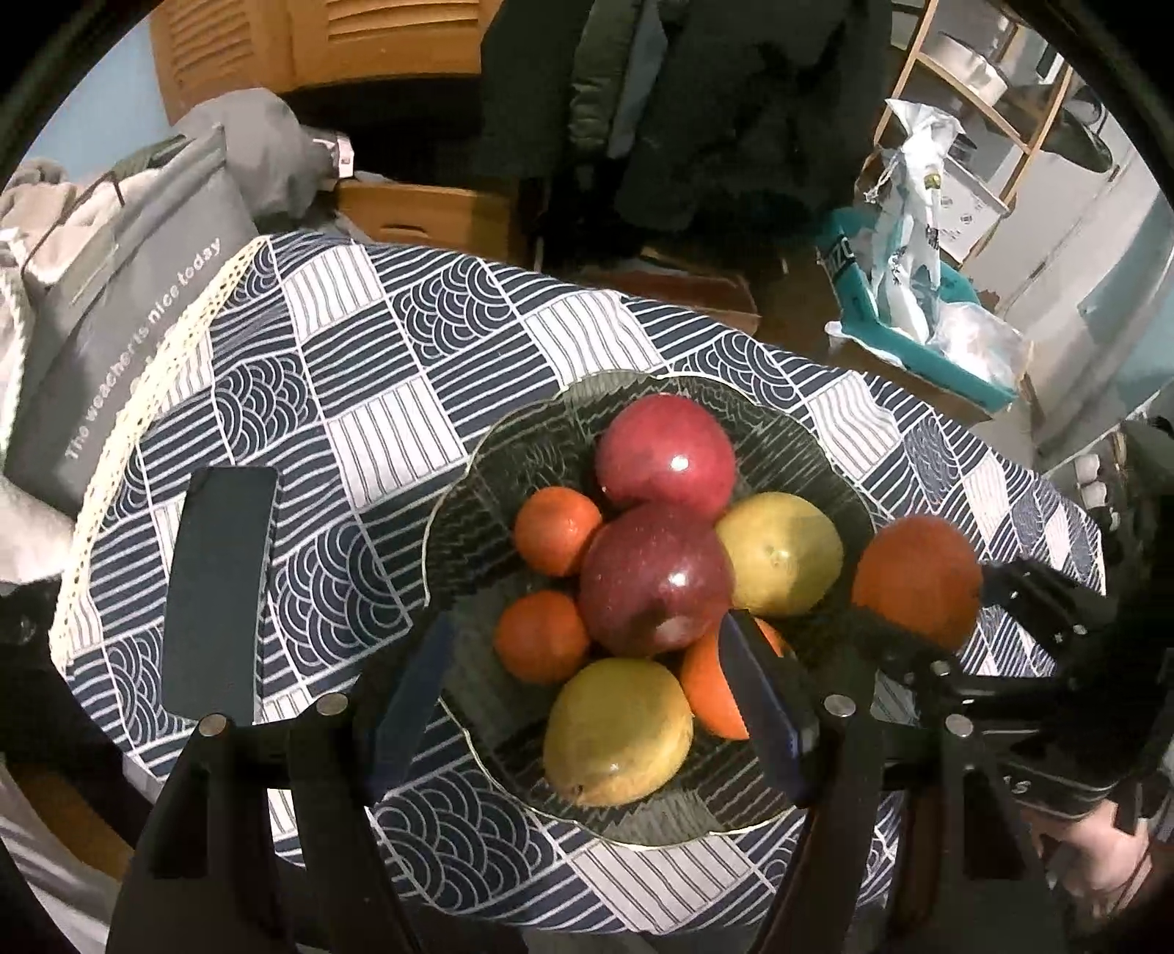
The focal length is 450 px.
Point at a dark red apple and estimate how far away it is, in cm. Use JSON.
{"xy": [658, 577], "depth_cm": 17.4}
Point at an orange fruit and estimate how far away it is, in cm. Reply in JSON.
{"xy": [540, 637], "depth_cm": 19.0}
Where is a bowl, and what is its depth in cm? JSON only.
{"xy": [540, 445], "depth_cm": 26.5}
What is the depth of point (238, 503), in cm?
21.4
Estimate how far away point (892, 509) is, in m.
0.267
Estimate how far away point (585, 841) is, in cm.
17.9
